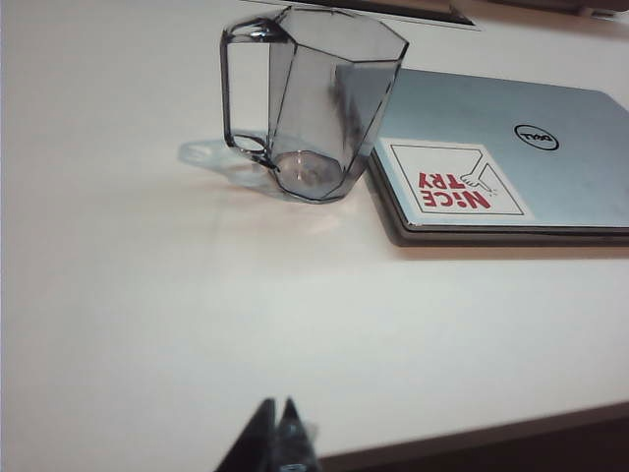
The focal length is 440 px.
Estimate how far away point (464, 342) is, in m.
0.244
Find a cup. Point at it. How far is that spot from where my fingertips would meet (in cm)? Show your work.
Where the fingertips would meet: pixel (279, 416), depth ~ 9.5 cm
Cup: pixel (314, 104), depth ~ 25.1 cm
Ahead = object depth - fingertip depth = 25.1 - 9.5 = 15.6 cm
Right of the fingertips ~ 0.5 cm
Down from the fingertips ~ -11.2 cm
Distance = sqrt(ahead**2 + right**2 + down**2) = sqrt(15.6**2 + 0.5**2 + (-11.2)**2) = 19.2 cm
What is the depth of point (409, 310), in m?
0.253
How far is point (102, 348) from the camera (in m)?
0.204
